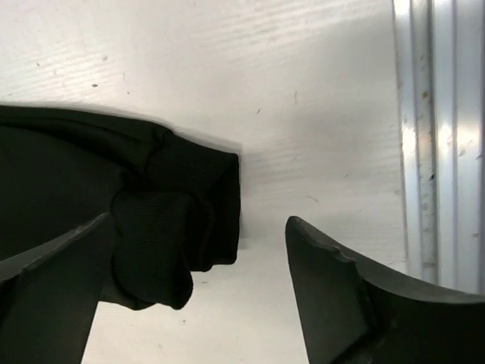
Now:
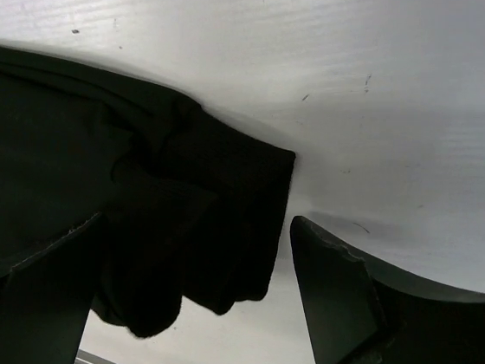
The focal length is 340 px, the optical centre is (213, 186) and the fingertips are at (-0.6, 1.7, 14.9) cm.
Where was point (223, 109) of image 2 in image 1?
[189, 131]
